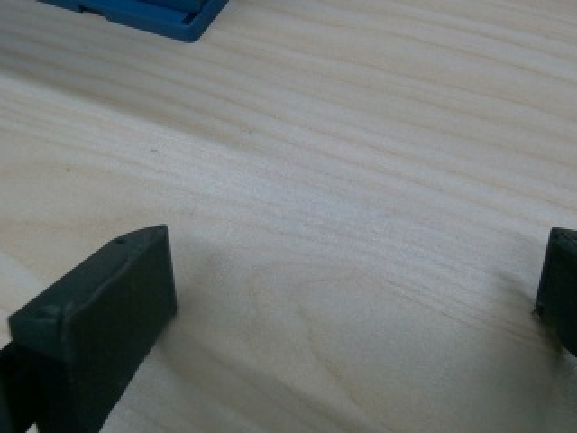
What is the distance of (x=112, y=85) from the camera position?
13.8 cm

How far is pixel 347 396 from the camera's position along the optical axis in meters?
0.087

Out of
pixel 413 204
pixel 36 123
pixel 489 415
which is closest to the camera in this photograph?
pixel 489 415

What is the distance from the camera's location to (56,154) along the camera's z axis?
12.6 centimetres

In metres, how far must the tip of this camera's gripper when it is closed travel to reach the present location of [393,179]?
0.022

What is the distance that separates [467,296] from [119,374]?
0.256ft

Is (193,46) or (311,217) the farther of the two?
(193,46)

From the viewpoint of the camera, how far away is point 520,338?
0.089 metres

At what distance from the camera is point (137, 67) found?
141 millimetres

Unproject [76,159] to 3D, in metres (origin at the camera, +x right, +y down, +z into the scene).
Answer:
(-0.064, -0.017, 0.124)

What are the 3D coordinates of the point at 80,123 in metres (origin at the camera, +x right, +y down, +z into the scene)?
(-0.066, -0.030, 0.131)

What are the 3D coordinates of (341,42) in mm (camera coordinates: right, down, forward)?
(19, -63, 140)

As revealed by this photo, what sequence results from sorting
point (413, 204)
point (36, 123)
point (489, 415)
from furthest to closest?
point (36, 123) > point (413, 204) > point (489, 415)

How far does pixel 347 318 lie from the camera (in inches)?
3.74

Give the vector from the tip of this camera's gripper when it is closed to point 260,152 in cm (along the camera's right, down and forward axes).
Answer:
(-2.6, -2.6, 0.9)

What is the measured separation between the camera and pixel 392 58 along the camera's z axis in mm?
135

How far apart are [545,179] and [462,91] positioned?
0.039 m

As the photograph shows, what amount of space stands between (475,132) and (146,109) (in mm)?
105

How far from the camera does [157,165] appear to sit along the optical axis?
12.1cm

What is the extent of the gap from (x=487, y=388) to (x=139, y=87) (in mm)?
136

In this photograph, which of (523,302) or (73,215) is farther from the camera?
(73,215)

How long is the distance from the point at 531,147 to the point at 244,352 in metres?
0.102

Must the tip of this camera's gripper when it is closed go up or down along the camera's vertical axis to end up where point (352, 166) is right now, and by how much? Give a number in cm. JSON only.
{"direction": "up", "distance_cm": 2.1}

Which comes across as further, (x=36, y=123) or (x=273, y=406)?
(x=36, y=123)

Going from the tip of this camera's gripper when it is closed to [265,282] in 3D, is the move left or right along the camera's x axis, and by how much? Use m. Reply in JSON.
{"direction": "left", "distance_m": 0.023}

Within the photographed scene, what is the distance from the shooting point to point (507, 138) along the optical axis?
11.6 centimetres
